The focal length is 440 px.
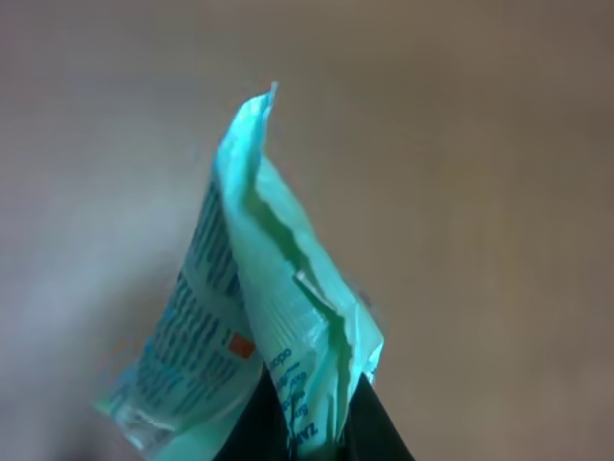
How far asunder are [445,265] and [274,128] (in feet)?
0.594

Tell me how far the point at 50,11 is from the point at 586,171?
1.602 feet

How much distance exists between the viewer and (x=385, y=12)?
15.06 inches

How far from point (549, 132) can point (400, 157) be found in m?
0.180

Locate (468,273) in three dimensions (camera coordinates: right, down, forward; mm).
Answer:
(140, 37, 376)

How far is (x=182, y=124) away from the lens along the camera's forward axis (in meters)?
0.313

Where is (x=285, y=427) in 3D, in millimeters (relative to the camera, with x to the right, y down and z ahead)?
(-3, 32, 70)

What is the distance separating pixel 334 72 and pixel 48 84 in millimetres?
205

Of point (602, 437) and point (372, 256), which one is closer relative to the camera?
point (372, 256)

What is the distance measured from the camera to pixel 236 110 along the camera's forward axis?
327 mm

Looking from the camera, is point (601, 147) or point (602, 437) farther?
point (601, 147)

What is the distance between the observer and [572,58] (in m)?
0.455

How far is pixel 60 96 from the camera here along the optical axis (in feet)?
0.950

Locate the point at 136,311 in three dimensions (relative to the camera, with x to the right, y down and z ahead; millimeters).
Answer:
(-110, 52, 287)

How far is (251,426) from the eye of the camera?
0.067m

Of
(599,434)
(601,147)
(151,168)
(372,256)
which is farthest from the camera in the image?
(601,147)

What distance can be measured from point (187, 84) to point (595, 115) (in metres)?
0.418

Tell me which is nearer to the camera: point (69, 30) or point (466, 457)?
point (69, 30)

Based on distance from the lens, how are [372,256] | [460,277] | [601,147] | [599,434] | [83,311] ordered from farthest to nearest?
[601,147] > [599,434] > [460,277] > [372,256] > [83,311]

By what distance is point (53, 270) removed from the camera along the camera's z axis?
275 mm

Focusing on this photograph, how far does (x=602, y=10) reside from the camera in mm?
477

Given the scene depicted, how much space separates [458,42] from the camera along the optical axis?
406mm
